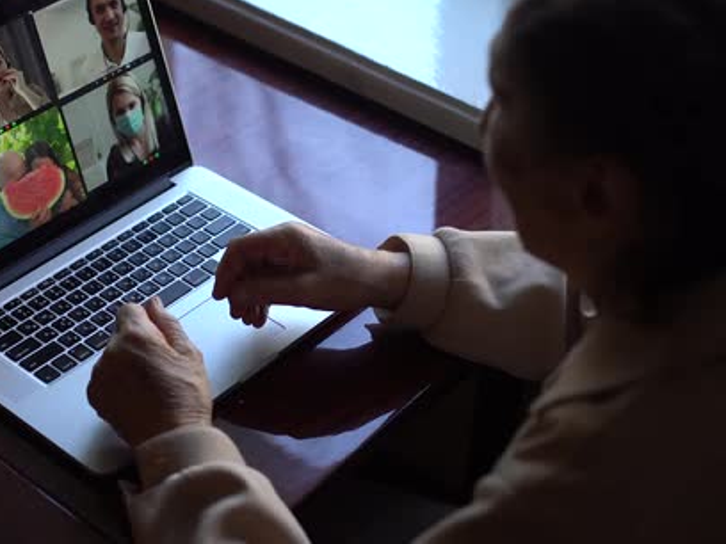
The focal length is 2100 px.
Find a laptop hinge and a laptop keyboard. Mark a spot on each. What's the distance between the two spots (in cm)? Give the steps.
Laptop hinge: at (52, 249), depth: about 195.4 cm
Laptop keyboard: at (107, 283), depth: about 191.8 cm
Offset across the image: about 6.1 cm
Depth offset = 195.4 - 191.8 = 3.6 cm
Total distance = sqrt(offset across the image^2 + depth offset^2) = sqrt(6.1^2 + 3.6^2) = 7.1 cm
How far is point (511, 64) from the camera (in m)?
1.457
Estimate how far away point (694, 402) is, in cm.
144.7
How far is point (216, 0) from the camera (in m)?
2.308
